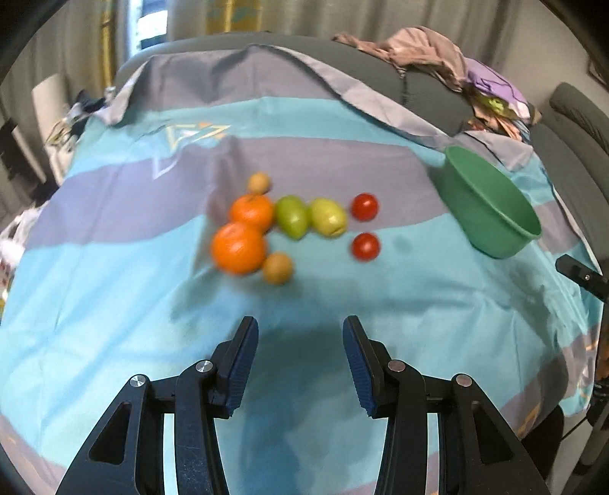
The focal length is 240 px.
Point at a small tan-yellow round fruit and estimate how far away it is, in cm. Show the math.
Position in the image: (278, 269)
Opposite edges: (277, 251), (277, 284)
Size in pixels = 284 - 251 = 33 px
Physical size: about 2.7 cm
Depth = focal length * physical size / size in pixels = 240 * 2.7 / 33 = 19.6 cm
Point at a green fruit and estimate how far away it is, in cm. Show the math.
Position in the image: (328, 217)
Opposite edges: (328, 199), (328, 237)
Size in pixels = 237 - 199 = 38 px
Physical size: about 3.8 cm
Depth = focal length * physical size / size in pixels = 240 * 3.8 / 38 = 24.0 cm
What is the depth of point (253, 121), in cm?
38.8
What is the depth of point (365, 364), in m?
0.079
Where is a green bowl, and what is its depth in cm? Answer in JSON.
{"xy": [491, 210], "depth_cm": 20.7}
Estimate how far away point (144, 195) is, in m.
0.237
